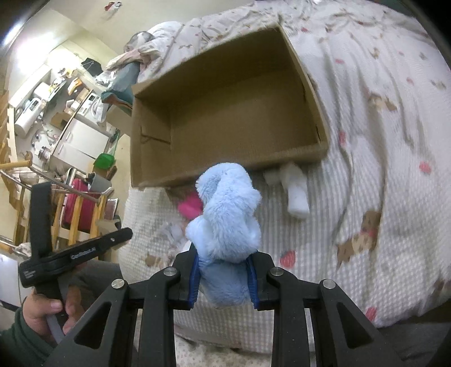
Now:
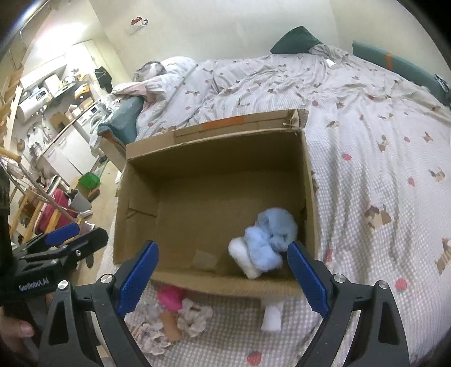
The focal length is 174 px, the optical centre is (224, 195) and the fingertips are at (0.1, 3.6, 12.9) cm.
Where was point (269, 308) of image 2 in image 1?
[292, 189]
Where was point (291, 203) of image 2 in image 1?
[292, 95]
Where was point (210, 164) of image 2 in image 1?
[211, 78]
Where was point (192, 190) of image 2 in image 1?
[199, 109]
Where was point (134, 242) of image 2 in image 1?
[152, 163]
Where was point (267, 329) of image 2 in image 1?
[295, 211]
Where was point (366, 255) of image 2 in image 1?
[378, 131]
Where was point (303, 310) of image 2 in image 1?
[329, 188]
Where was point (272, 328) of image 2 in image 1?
[299, 208]
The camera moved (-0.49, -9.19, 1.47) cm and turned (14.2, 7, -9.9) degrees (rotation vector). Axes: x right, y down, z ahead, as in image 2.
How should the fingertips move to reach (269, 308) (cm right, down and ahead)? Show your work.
In image 1: (292, 189)
Lens distortion: too large to triangulate
Depth ≈ 17.8 cm
Right of the camera ≈ 5.7 cm
Down from the camera ≈ 14.1 cm
Offset = (right, down, depth) − fingertips = (5.7, 14.1, 17.8) − (0.1, 3.6, 12.9) = (5.6, 10.5, 4.9) cm
Between the fingers? no
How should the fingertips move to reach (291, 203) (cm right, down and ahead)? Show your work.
In image 1: (292, 95)
Lens distortion: too large to triangulate
Depth ≈ 26.1 cm
Right of the camera ≈ 10.6 cm
Down from the camera ≈ 1.2 cm
Offset = (right, down, depth) − fingertips = (10.6, 1.2, 26.1) − (0.1, 3.6, 12.9) = (10.5, -2.4, 13.2) cm
Between the fingers? no
